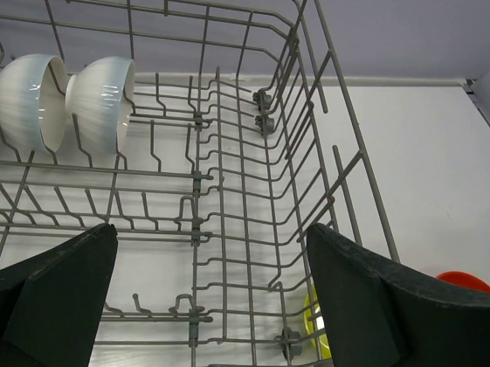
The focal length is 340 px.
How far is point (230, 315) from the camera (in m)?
0.393
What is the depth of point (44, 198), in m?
0.425
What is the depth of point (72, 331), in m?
0.107
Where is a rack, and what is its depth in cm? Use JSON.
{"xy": [225, 199], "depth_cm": 46.5}
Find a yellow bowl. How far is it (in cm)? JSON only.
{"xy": [308, 324], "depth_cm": 38.7}
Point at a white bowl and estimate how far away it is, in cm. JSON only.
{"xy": [27, 101], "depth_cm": 35.9}
